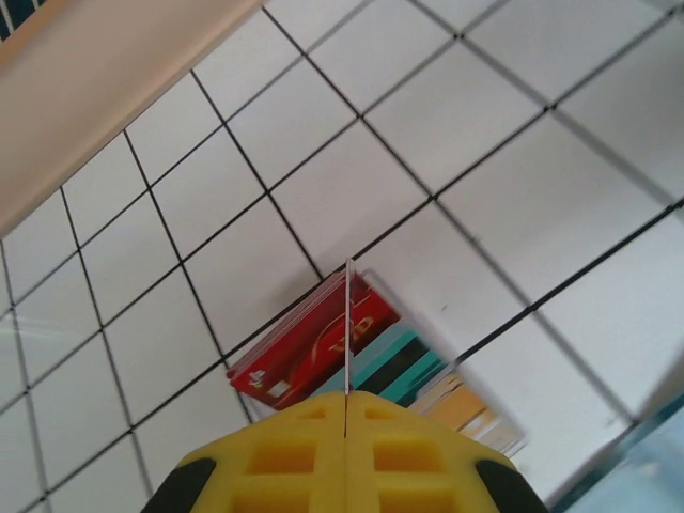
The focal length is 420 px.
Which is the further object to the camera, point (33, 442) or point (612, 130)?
point (33, 442)

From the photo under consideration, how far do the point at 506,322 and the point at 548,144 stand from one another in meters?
0.123

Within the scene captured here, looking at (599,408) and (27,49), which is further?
(27,49)

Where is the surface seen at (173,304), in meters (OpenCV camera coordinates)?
(-0.142, 0.038, 0.360)

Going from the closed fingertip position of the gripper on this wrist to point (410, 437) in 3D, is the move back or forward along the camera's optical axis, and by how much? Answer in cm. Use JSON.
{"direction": "back", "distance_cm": 2.2}

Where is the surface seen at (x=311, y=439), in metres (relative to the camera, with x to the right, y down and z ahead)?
(-0.005, 0.030, 0.071)

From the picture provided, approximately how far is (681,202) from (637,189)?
0.074 feet

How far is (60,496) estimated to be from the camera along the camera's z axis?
34.3 cm

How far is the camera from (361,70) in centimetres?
36.1

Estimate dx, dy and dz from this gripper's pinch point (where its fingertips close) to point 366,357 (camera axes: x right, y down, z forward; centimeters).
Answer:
(1.2, 1.7, 12.7)

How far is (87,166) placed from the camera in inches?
18.39

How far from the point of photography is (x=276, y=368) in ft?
0.761

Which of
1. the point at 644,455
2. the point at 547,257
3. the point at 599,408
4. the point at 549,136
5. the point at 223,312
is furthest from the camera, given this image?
the point at 223,312

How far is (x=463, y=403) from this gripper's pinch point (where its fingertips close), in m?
0.138

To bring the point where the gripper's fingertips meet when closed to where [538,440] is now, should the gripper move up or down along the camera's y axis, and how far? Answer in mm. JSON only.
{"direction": "down", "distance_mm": 67}

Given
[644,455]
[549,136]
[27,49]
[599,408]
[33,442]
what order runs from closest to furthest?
[644,455]
[599,408]
[549,136]
[33,442]
[27,49]

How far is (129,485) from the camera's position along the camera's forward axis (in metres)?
0.322

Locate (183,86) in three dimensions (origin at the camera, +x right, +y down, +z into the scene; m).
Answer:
(-0.166, -0.184, 0.446)

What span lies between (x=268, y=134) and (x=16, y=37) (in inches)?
9.93

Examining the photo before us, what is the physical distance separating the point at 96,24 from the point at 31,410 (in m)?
0.373

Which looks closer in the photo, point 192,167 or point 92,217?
point 192,167

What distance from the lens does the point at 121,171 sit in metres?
0.442

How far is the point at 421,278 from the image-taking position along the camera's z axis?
28.6 centimetres

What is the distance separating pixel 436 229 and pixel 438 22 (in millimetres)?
182

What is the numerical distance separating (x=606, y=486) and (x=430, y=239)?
0.548 feet

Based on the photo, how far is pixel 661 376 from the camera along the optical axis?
221mm

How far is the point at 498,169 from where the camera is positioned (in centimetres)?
28.8
